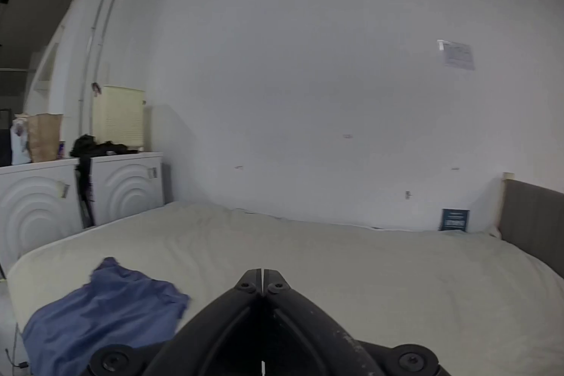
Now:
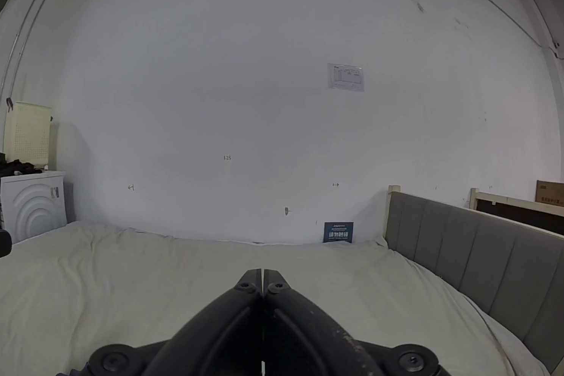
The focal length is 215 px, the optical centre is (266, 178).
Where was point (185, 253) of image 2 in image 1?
[307, 236]
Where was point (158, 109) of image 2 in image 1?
[268, 86]
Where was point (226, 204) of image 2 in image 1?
[346, 186]
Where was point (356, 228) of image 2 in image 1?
[471, 217]
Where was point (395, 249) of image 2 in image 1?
[510, 240]
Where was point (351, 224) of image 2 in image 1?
[467, 213]
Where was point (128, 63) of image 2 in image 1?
[227, 42]
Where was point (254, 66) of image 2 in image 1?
[367, 40]
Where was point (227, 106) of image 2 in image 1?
[345, 82]
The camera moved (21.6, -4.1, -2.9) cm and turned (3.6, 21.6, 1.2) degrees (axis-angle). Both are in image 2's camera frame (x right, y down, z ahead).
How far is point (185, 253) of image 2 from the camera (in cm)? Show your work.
Match in image 1: (307, 236)
Lens distortion: too large to triangulate
Depth by eye ~ 91.7 cm
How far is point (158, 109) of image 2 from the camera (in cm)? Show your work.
Match in image 1: (268, 86)
Lens distortion: too large to triangulate
Depth by eye ~ 116.3 cm
